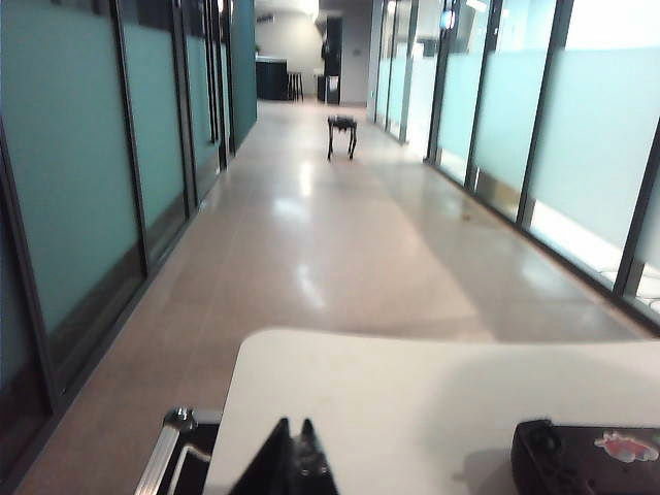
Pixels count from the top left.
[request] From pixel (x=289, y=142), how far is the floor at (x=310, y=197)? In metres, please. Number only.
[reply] 2.32
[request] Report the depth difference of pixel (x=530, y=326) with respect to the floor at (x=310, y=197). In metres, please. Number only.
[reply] -1.74
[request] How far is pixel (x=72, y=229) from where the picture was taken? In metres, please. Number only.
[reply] 1.51
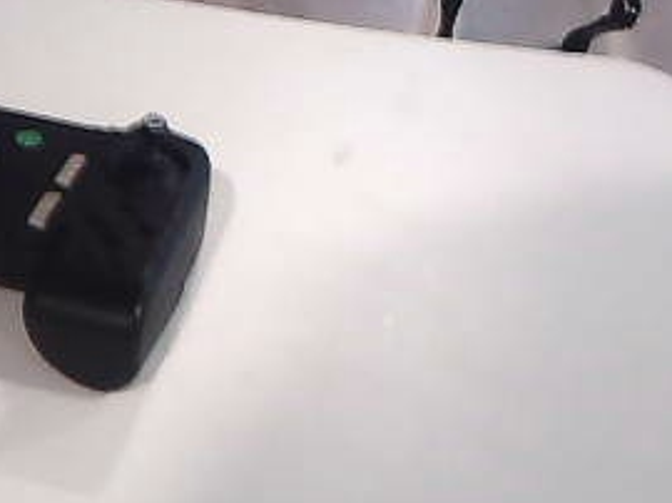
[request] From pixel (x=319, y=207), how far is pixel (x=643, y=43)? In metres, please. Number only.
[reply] 1.71
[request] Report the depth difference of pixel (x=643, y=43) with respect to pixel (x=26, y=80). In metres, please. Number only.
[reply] 1.54
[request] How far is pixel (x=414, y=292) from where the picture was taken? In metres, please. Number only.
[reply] 0.42
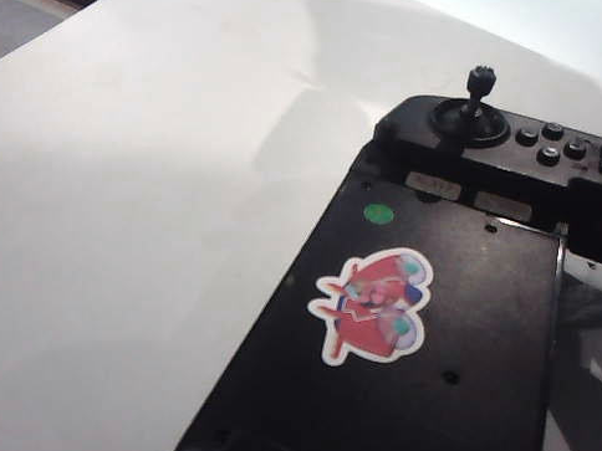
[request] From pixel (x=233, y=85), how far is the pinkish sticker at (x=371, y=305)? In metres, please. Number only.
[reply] 0.16
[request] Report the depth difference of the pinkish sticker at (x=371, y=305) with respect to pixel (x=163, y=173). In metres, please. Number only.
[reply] -0.06
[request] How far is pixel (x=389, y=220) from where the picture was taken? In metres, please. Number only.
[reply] 0.19
